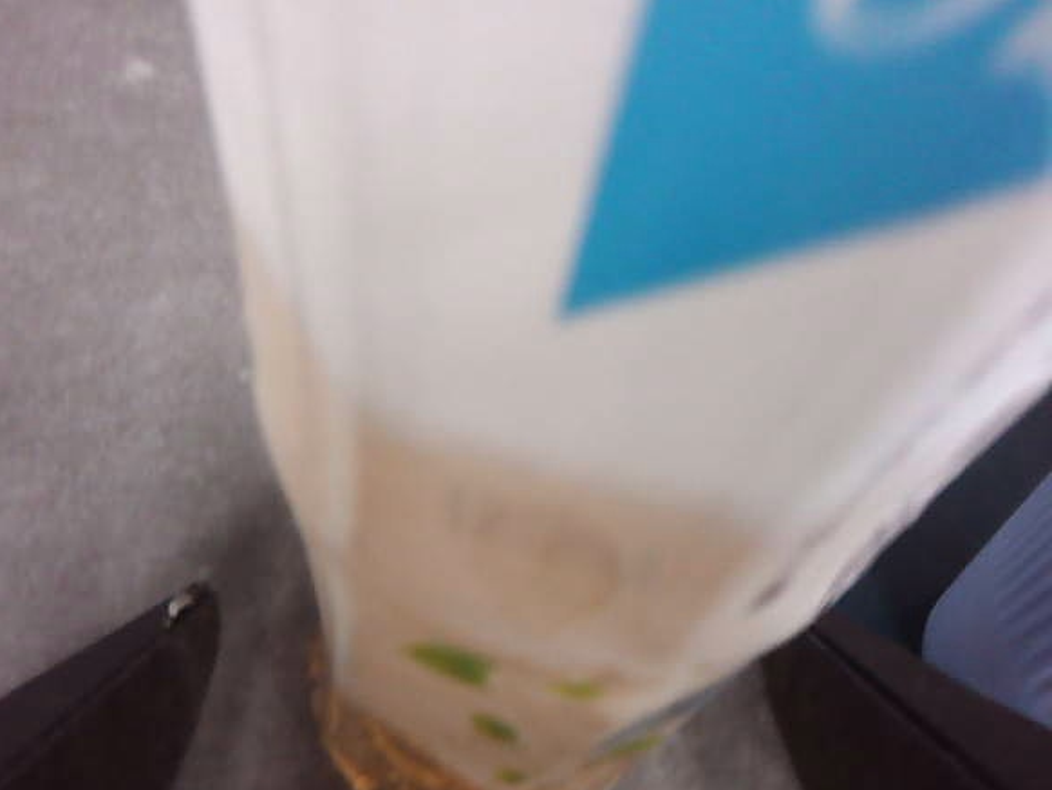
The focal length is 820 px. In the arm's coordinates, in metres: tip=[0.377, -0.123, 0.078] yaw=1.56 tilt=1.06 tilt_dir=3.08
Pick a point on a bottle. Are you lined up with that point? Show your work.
Bottle: pixel (492, 331)
Going straight down, the gripper lands at: (472, 725)
Offset right in the image ~ -0.006 m (as if seen from straight overhead; perspective puts the point's pixel right of the landing spot)
Offset up in the image ~ -0.020 m (as if seen from straight overhead; perspective puts the point's pixel above the landing spot)
Image right, in the arm's axes = (cos(yaw), sin(yaw)) = (cos(1.56), sin(1.56)) = (0.011, 1.000)
Image up, in the arm's axes = (-sin(yaw), cos(yaw)) = (-1.000, 0.011)
Move = offset right * image right + offset up * image up = -0.006 * (0.011, 1.000) + (-0.020) * (-1.000, 0.011) = (0.020, -0.006) m
Goal = tip + move = (0.377, -0.123) + (0.020, -0.006) = (0.397, -0.129) m
Length of the move = sqrt(0.020**2 + (-0.006)**2) = 0.021 m
Lined up (within 0.02 m)? 0.021 >= 0.02, so no
